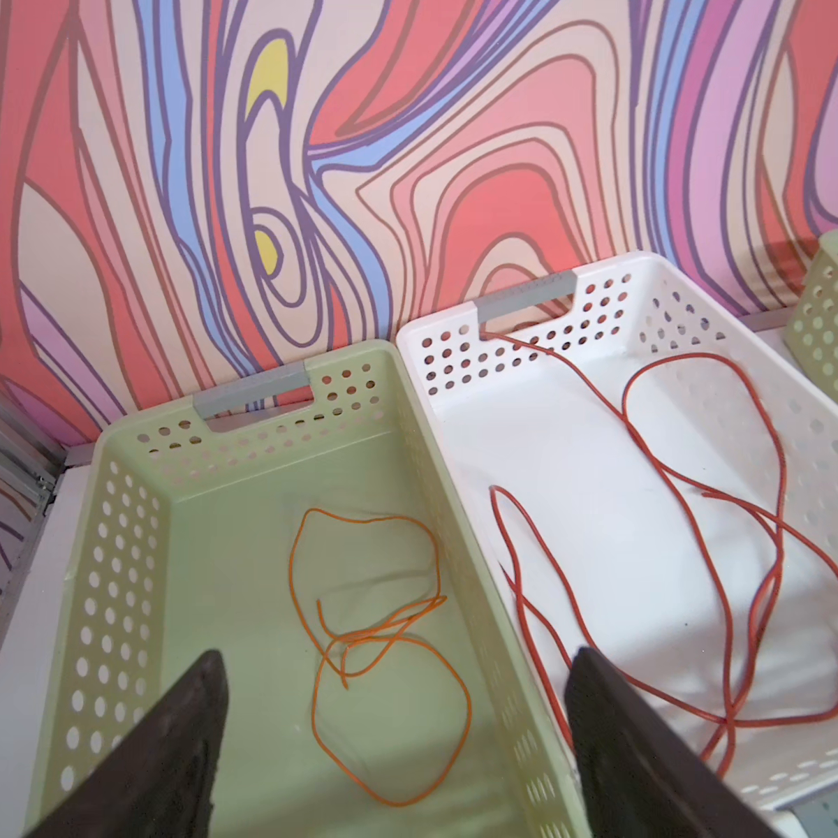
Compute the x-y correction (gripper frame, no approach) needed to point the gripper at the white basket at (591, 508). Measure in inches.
Right by 5.4 in, down by 4.4 in.
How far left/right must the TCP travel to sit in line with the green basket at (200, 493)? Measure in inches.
Left by 6.0 in.
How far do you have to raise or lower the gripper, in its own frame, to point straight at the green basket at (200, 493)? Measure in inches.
Down by 5.3 in.
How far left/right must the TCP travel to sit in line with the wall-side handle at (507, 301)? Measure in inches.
Right by 3.4 in.
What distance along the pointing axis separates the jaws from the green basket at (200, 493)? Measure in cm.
Around 24.6 cm.
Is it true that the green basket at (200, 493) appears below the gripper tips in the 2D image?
No.
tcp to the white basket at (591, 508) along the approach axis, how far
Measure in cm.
Around 19.7 cm.
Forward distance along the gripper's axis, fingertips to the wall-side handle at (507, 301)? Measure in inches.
Around 11.1 in.
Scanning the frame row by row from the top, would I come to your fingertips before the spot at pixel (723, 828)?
Yes.
